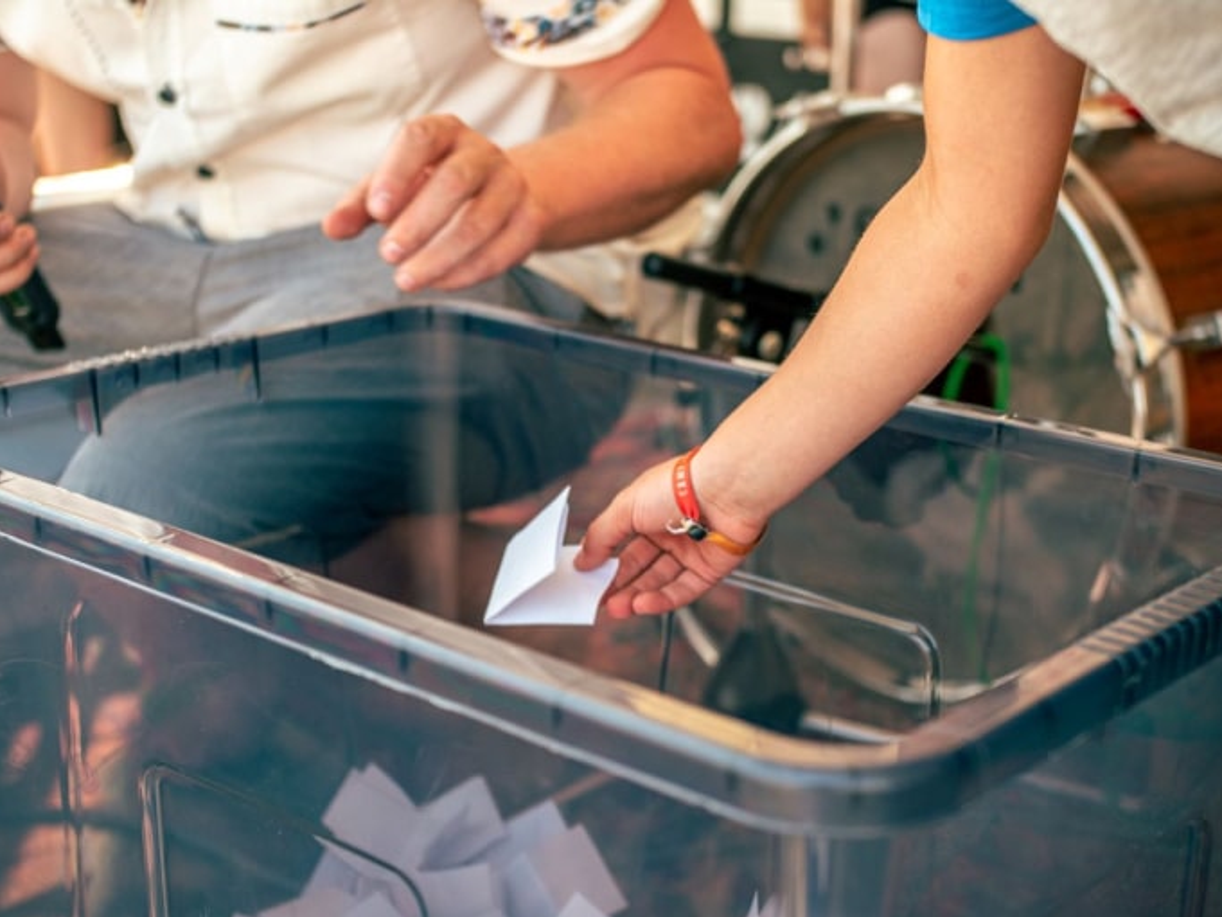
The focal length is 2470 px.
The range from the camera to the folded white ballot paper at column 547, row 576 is 44.3 inches.
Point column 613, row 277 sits 62.2 inches from the camera.
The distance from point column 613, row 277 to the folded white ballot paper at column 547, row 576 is 19.4 inches.
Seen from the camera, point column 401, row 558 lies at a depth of 54.9 inches.
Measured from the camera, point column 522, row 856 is 39.2 inches away.
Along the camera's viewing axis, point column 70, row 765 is 43.5 inches out.
